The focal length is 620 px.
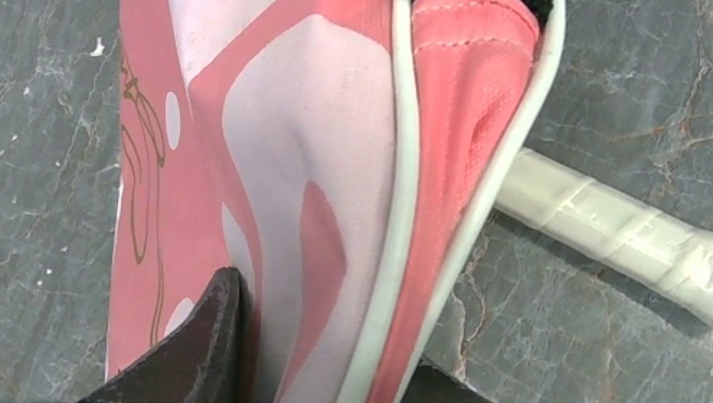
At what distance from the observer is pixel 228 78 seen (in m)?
0.10

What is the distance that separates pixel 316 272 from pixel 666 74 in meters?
0.23

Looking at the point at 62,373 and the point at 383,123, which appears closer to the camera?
the point at 383,123

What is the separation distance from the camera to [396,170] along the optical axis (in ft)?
0.26

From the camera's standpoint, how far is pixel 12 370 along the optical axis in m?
0.29

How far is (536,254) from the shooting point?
0.843 feet

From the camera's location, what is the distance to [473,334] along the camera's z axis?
0.25m

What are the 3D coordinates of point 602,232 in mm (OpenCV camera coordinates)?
(87, 11, 230)

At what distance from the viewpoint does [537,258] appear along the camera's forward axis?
257mm

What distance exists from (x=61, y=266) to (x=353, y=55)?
0.26 metres

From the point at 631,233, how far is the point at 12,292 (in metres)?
0.28

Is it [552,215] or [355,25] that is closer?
[355,25]

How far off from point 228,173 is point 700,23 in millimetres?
236

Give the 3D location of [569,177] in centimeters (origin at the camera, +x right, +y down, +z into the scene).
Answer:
(7.8, -0.9, 23.8)

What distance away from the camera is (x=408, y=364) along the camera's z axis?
72 millimetres

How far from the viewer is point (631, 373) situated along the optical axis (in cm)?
24.1

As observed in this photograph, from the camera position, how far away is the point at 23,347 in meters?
0.29

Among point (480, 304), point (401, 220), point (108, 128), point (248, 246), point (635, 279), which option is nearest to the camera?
point (401, 220)

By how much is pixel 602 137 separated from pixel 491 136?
199 mm

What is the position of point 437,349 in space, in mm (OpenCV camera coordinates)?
(32, 60, 256)

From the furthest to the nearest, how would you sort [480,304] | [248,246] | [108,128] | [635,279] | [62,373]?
[108,128] > [62,373] > [480,304] > [635,279] > [248,246]

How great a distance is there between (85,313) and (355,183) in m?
0.25

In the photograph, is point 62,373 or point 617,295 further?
point 62,373
